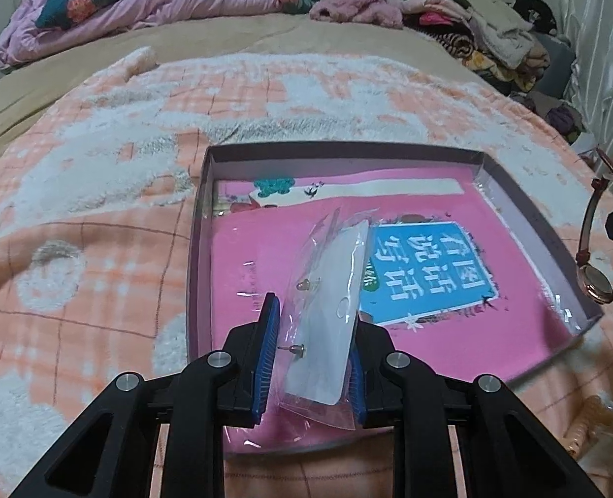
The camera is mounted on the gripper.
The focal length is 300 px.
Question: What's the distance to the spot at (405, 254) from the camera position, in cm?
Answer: 22.3

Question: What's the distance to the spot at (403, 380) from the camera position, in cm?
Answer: 7.2

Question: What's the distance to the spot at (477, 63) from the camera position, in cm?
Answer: 116.3

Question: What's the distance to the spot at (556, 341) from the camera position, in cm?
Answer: 18.3

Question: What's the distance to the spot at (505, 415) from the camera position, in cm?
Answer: 5.4

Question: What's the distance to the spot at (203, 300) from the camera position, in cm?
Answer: 16.9

